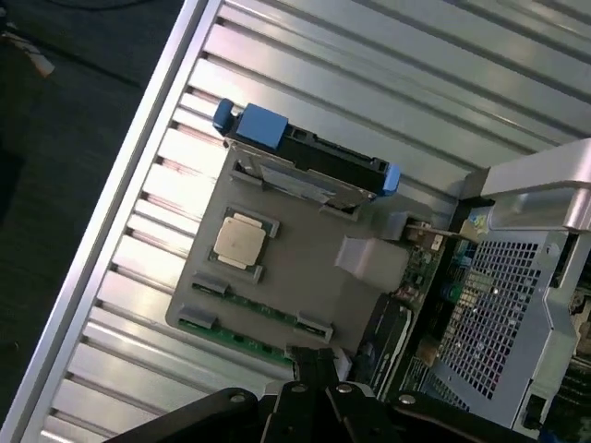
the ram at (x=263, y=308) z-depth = 0.356 m
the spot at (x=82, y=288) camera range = 0.375 m
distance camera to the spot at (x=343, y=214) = 0.333 m
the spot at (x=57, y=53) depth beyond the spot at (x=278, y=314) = 0.847 m
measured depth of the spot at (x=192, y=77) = 0.376 m
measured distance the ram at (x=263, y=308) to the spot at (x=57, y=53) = 1.316 m
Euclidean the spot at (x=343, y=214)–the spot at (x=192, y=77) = 0.213 m
